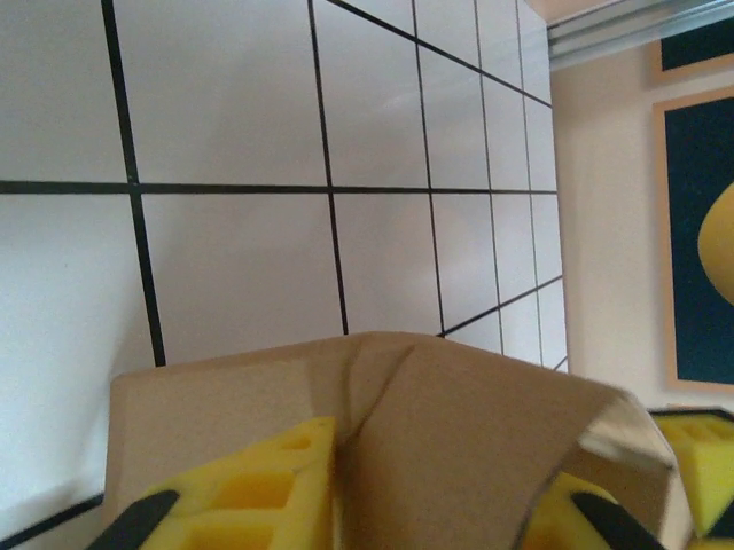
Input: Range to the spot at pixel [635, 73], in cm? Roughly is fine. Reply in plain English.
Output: The distance between the camera and the spot at pixel [635, 73] comes out to 51cm.
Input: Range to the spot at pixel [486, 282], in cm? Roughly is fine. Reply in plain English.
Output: The distance between the camera and the spot at pixel [486, 282] comes out to 38cm.
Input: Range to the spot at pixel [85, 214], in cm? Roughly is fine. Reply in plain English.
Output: The distance between the camera and the spot at pixel [85, 214] comes out to 14cm.
